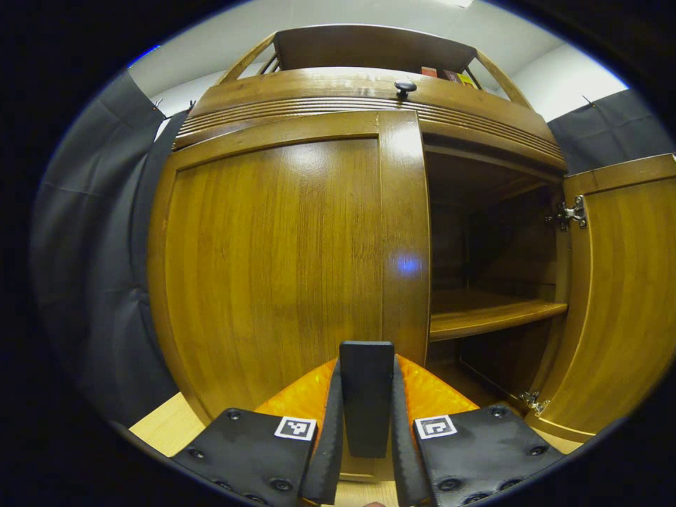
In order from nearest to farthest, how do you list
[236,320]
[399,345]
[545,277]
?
[399,345], [236,320], [545,277]

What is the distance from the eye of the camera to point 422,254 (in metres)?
0.150

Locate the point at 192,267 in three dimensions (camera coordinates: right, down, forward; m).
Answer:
(-0.147, 0.015, 0.192)

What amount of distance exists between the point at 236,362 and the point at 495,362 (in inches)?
20.42

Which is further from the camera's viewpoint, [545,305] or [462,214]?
[462,214]

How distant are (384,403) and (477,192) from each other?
0.422 meters

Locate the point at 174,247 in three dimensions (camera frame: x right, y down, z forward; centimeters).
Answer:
(-17.7, -0.8, 19.7)

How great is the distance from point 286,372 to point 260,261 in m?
0.111

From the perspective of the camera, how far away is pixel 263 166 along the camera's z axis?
0.178 meters

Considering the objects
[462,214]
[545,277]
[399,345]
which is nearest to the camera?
[399,345]

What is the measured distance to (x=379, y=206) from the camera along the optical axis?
156 millimetres

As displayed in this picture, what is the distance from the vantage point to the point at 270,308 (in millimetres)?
173

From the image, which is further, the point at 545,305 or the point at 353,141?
the point at 545,305

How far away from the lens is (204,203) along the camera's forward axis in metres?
0.193

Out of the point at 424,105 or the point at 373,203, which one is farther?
the point at 424,105

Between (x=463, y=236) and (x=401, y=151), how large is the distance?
18.88 inches

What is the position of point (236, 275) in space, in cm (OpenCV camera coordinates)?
(-8.9, 2.1, 18.2)

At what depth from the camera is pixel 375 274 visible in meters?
0.154

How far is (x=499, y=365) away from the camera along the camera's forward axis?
1.140 ft

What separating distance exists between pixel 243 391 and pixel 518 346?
1.562 feet

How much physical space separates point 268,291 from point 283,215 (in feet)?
0.229

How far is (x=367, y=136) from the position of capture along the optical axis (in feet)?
0.500

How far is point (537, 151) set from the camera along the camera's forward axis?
7.66 inches
